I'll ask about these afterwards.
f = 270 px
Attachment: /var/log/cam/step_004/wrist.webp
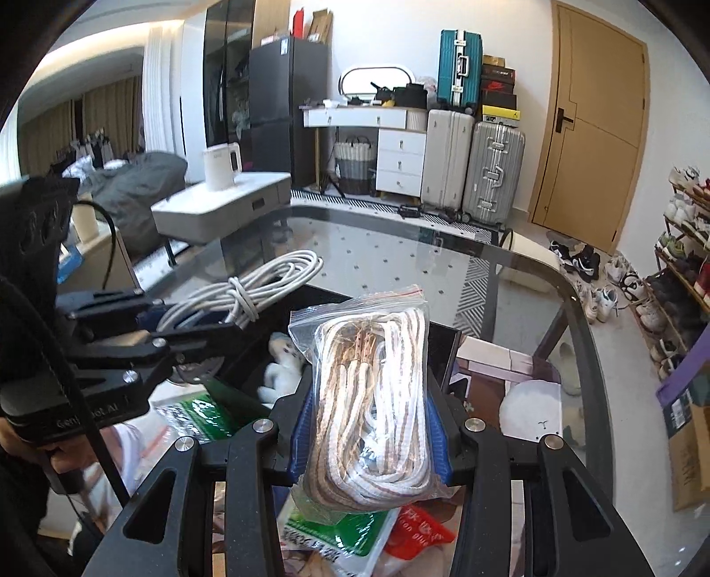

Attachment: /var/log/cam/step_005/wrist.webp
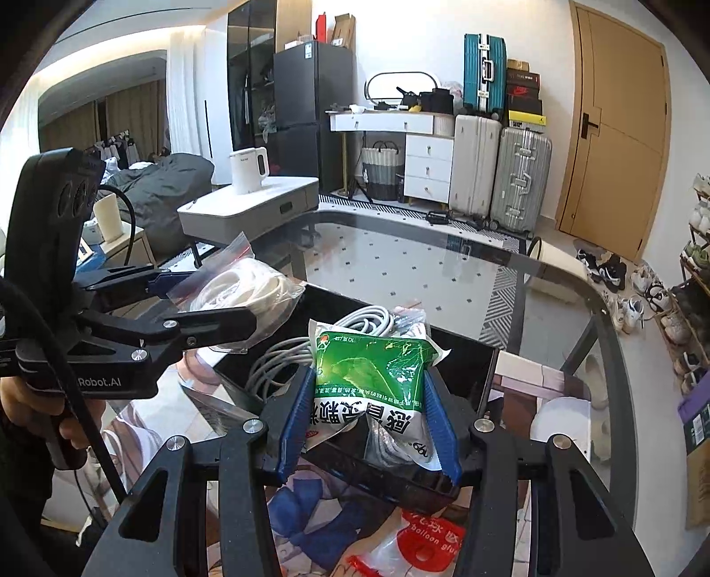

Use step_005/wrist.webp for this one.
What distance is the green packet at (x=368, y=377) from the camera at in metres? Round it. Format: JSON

{"result_m": 0.11}

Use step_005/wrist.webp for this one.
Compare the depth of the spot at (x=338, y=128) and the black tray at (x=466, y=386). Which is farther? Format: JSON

{"result": "spot at (x=338, y=128)"}

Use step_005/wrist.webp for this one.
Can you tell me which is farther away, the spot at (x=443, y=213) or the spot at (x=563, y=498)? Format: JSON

{"result": "spot at (x=443, y=213)"}

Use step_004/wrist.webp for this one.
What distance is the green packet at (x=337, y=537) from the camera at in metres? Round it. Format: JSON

{"result_m": 0.12}

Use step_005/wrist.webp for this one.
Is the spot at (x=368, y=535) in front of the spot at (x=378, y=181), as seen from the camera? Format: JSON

{"result": true}

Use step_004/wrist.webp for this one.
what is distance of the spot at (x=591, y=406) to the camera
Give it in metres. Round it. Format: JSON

{"result_m": 0.22}

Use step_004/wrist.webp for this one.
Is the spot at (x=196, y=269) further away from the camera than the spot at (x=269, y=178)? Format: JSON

{"result": false}

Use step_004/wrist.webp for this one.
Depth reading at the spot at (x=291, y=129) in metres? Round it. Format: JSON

{"result_m": 1.78}

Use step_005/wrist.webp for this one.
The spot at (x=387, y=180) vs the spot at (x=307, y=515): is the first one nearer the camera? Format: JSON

{"result": false}

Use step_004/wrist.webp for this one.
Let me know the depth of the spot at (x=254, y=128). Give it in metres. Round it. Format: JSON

{"result_m": 1.89}

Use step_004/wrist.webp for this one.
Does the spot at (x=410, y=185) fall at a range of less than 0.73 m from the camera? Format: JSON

{"result": false}

